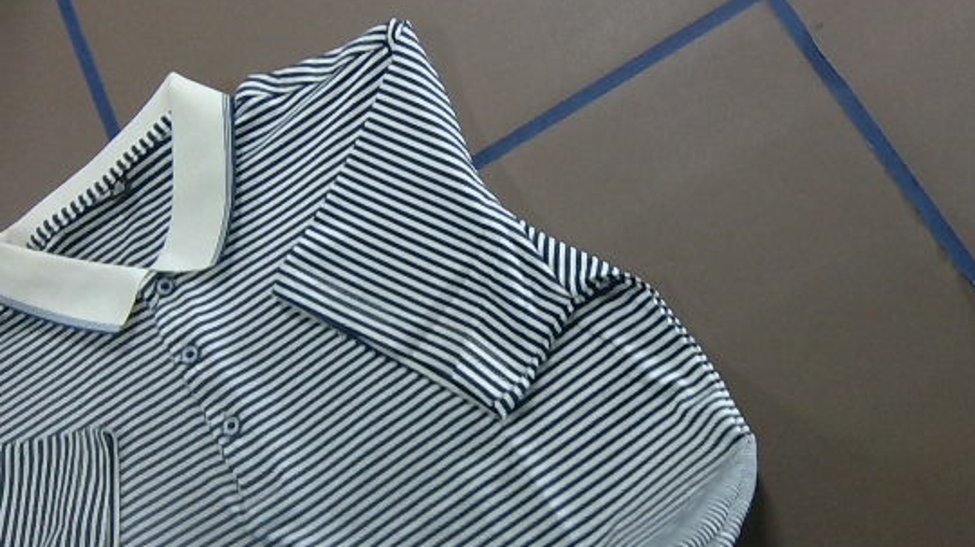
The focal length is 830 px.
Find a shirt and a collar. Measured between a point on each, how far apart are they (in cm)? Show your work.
Shirt: pixel (354, 443), depth ≈ 45.6 cm
Collar: pixel (78, 293), depth ≈ 51.2 cm
Difference in the image plane ≈ 20.2 cm
Depth difference = 51.2 − 45.6 = 5.6 cm
Straight-line distance = √(difference in the image plane² + depth difference²) = √(20.2² + 5.6²) = 21.0 cm
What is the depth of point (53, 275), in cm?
51.6
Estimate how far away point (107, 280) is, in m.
0.511
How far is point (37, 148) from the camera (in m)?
0.561
